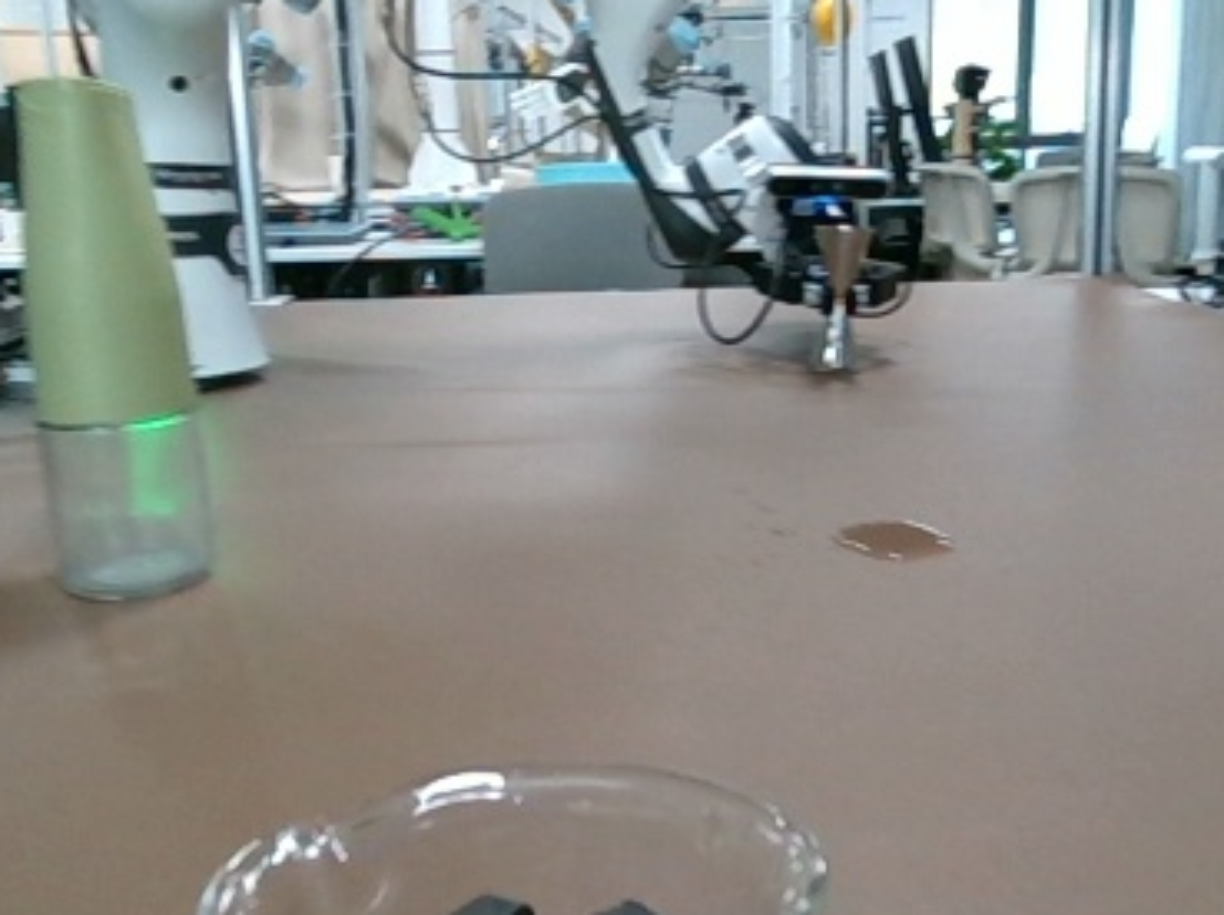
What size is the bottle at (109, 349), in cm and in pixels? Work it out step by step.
Real span ≈ 23.1 cm
Edge pixels: (76, 82), (141, 595)
Span in the image = √((141 - 76)² + (595 - 82)²) = 517 px
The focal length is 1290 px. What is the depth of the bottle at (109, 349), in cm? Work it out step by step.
Depth = focal length × real span / span in the image = 1290 × 23.1 / 517 = 57.6 cm
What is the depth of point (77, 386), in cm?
57.4
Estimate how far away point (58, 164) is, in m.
0.56
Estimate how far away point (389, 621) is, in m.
0.57
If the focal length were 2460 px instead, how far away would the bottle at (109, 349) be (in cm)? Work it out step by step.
Depth = focal length × real span / span in the image = 2460 × 23.1 / 517 = 109.9 cm
